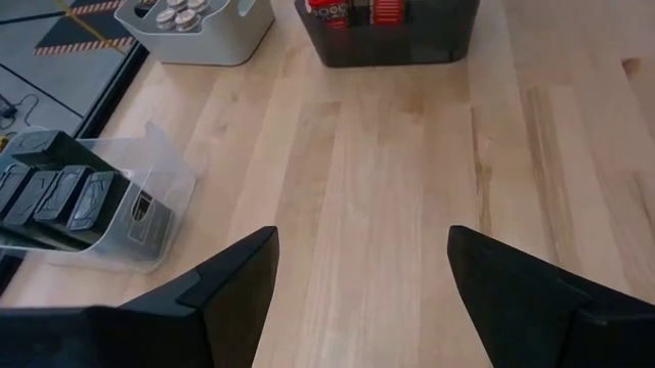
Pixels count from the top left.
Input: gripper-frame offset to the dark bin at (426,41), in millimetres? Number only. Use signs: + is right and down and forward.
Output: 93, -82, 295
